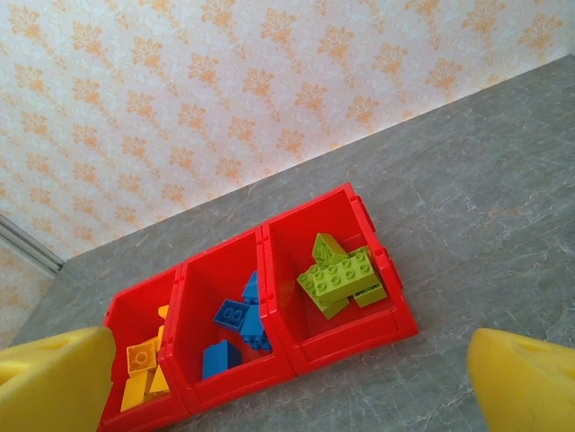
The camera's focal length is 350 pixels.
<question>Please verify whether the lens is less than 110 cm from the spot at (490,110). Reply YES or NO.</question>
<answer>YES.</answer>
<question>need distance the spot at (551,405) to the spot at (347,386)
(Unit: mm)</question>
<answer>294 mm.</answer>
